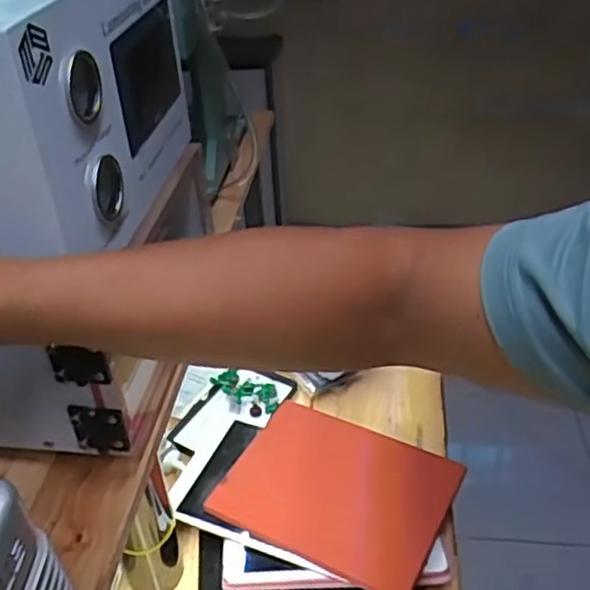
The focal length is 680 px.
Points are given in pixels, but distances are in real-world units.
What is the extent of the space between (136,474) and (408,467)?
385 mm

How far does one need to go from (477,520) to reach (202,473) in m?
0.886

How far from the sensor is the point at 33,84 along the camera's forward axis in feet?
1.146

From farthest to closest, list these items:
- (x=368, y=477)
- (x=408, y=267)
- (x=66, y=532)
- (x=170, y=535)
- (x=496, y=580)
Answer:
1. (x=496, y=580)
2. (x=368, y=477)
3. (x=170, y=535)
4. (x=66, y=532)
5. (x=408, y=267)

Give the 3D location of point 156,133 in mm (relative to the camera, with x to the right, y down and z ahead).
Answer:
(-110, -128, 532)

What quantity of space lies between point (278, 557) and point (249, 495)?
0.076m

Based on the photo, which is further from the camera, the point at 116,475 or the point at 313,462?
the point at 313,462

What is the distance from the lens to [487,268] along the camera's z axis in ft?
1.055

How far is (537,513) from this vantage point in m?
1.497

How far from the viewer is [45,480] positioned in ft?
1.692

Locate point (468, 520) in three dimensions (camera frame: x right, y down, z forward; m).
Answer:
(0.375, 0.488, 1.532)

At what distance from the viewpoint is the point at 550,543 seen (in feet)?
4.848

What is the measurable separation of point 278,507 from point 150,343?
47.7 centimetres

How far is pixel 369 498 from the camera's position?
2.555 feet

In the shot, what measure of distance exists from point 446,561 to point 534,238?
52.4 cm

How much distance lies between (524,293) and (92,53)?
292 mm

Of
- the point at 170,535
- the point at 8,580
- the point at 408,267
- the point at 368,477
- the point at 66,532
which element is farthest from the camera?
the point at 368,477

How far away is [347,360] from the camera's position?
1.311 ft

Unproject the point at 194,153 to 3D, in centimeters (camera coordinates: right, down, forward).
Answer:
(-9.3, -12.9, 61.7)

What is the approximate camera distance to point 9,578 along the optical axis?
30.8 cm

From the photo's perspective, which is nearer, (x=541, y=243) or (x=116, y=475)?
(x=541, y=243)

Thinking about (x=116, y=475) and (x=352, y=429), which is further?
(x=352, y=429)

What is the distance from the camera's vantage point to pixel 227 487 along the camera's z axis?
0.798 metres
